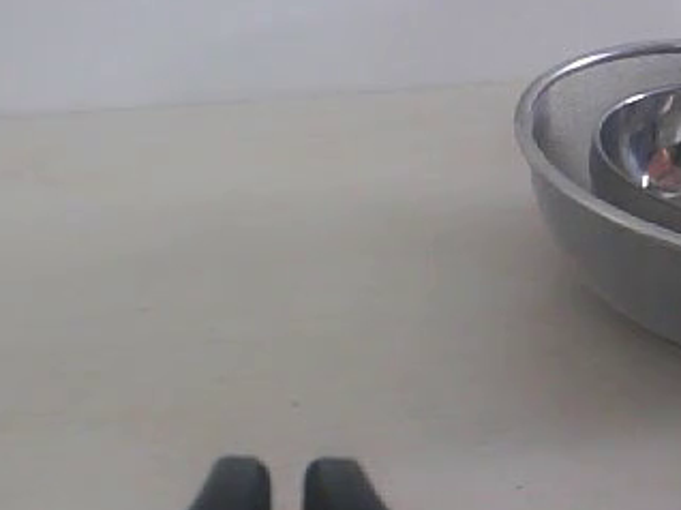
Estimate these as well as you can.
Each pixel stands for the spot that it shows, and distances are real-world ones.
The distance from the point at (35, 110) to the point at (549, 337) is 385 millimetres.
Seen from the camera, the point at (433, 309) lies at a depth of 481 millimetres.
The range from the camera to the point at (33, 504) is 374 millimetres.
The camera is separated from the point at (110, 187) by 590 millimetres.
